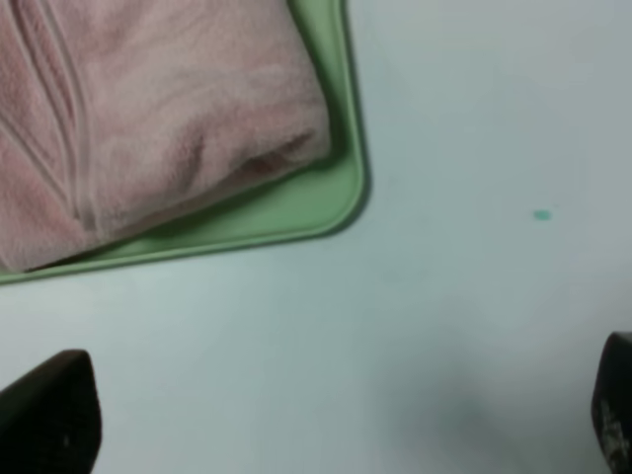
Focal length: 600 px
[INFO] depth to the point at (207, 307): 350 millimetres.
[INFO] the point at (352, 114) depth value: 350 millimetres.
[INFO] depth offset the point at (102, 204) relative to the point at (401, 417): -48 millimetres.
